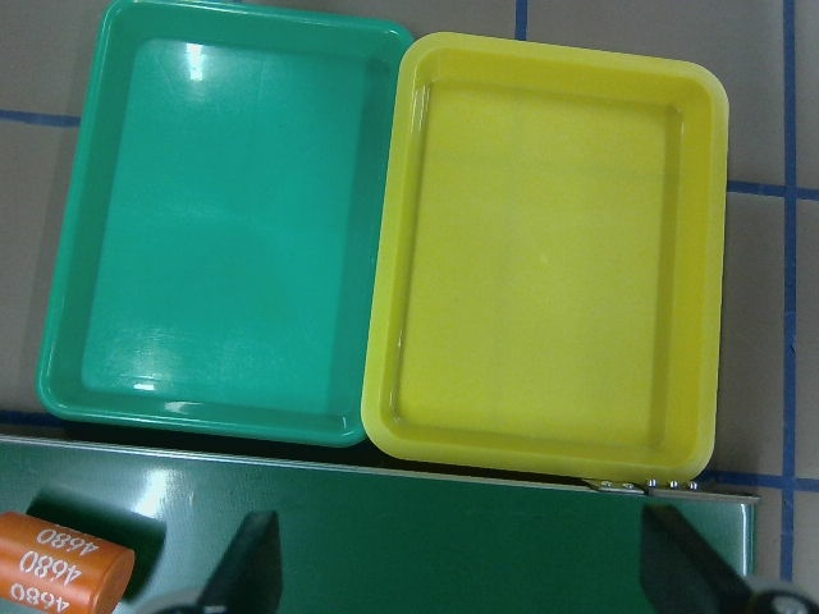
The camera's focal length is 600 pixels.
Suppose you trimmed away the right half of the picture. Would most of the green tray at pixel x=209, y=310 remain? yes
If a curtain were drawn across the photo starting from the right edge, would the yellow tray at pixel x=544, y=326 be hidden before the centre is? yes
